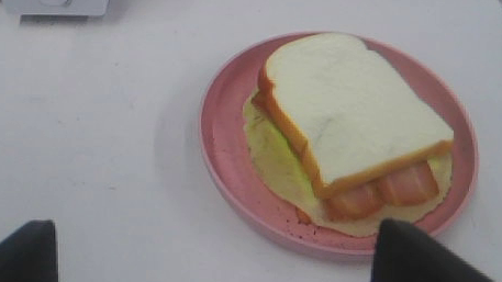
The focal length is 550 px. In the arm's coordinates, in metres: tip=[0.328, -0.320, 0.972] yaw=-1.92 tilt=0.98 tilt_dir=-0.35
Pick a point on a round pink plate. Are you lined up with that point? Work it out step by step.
Round pink plate: pixel (225, 144)
Spot straight below the gripper: below the image
Gap right in the image ≈ 0.013 m
Gap up in the image ≈ 0.189 m
Image right, in the arm's axes = (cos(yaw), sin(yaw)) = (cos(-1.92), sin(-1.92)) = (-0.342, -0.940)
Image up, in the arm's axes = (-sin(yaw), cos(yaw)) = (0.940, -0.342)
Move = gap right × image right + gap up × image up = 0.013 × (-0.342, -0.940) + 0.189 × (0.940, -0.342) = (0.173, -0.077) m
Goal = tip + move = (0.328, -0.320) + (0.173, -0.077) = (0.501, -0.397) m
Distance to move = √(0.173² + (-0.077)²) = 0.189 m
Lined up (within 0.02 m)? 0.189 ≥ 0.02, so no
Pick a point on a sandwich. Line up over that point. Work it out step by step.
Sandwich: pixel (354, 122)
Spot straight below the gripper: below the image
Gap right in the image ≈ 0.103 m
Gap up in the image ≈ 0.177 m
Image right, in the arm's axes = (cos(yaw), sin(yaw)) = (cos(-1.92), sin(-1.92)) = (-0.342, -0.940)
Image up, in the arm's axes = (-sin(yaw), cos(yaw)) = (0.940, -0.342)
Move = gap right × image right + gap up × image up = 0.103 × (-0.342, -0.940) + 0.177 × (0.940, -0.342) = (0.131, -0.157) m
Goal = tip + move = (0.328, -0.320) + (0.131, -0.157) = (0.459, -0.477) m
Distance to move = √(0.131² + (-0.157)²) = 0.204 m
Lined up to begin with (within 0.02 m)? 0.204 ≥ 0.02, so no
